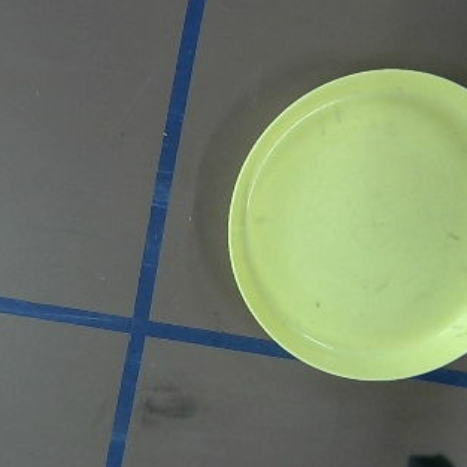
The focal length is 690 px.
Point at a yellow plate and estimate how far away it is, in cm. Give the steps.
Pixel: (385, 211)
Opposite edges: (383, 70), (383, 378)
Size in the image = 378 − 70 = 308 px
Real size ≈ 18.3 cm
Depth = focal length × real size / size in the image = 690 × 18.3 / 308 = 41.0 cm
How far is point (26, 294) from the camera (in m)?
0.42
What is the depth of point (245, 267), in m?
0.41
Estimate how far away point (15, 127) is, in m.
0.41
